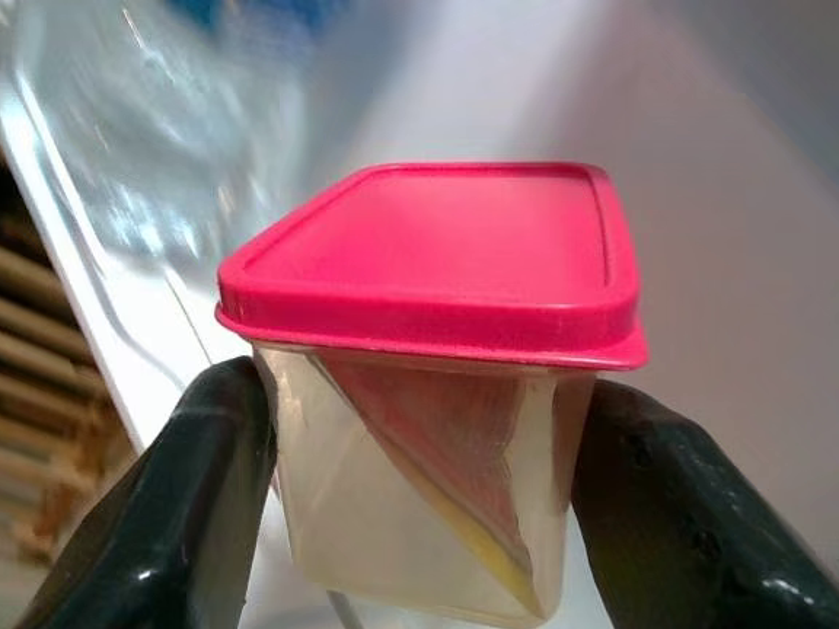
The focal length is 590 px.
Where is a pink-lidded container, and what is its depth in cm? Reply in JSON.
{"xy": [433, 313], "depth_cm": 7.2}
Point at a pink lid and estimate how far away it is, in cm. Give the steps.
Location: (487, 261)
Opposite edges: (235, 252), (636, 267)
Size in the image = √((636 - 235)² + (267 - 252)²) = 401 px
True size ≈ 5.8 cm
Depth = focal length · true size / size in the image = 590 · 5.8 / 401 = 8.5 cm
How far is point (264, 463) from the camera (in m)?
0.094
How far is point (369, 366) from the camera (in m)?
0.083
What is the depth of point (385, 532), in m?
0.105
